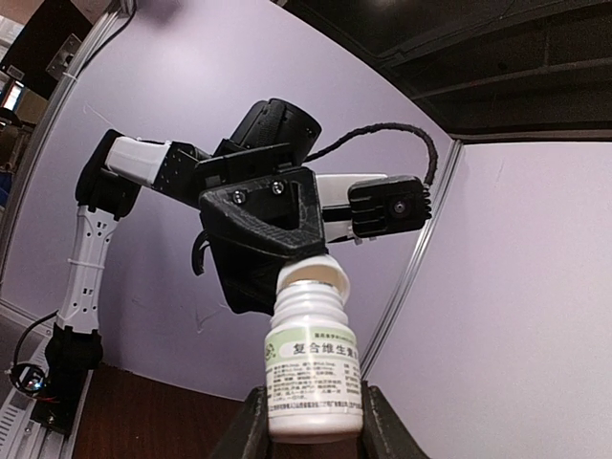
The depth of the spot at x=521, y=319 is 60.4 centimetres.
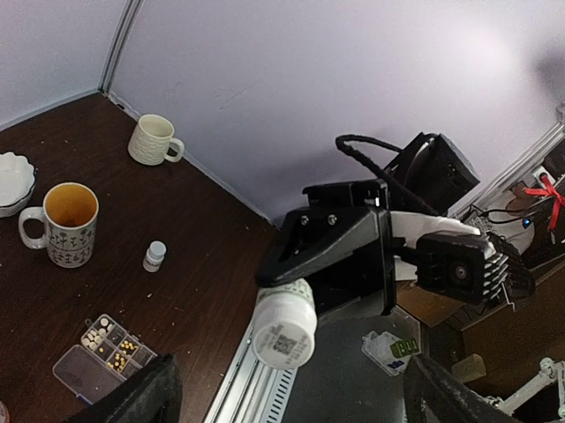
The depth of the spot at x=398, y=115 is 61.3 centimetres.
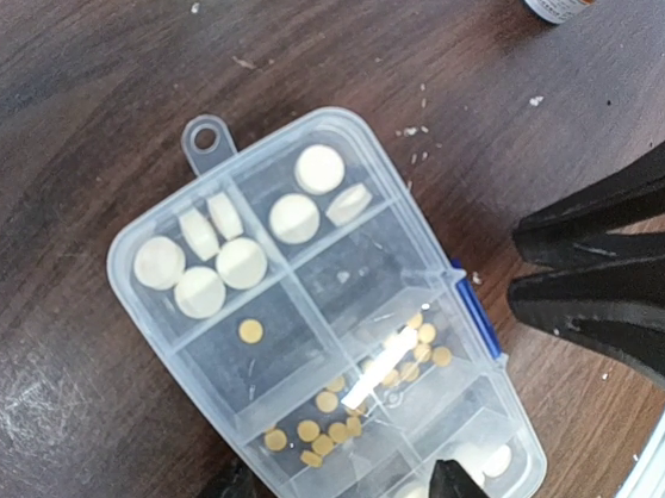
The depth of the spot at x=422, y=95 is 12.0 centimetres.
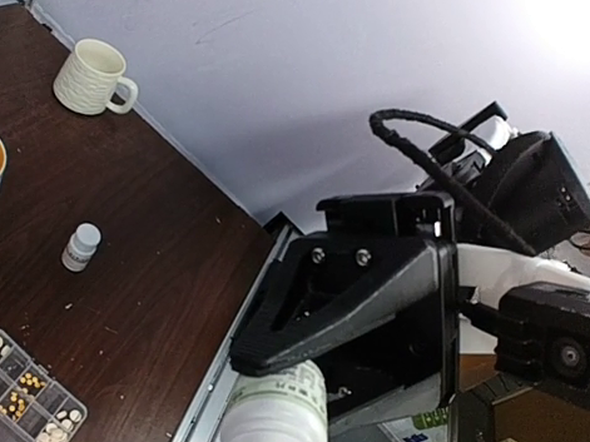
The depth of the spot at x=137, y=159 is 63.4 centimetres.
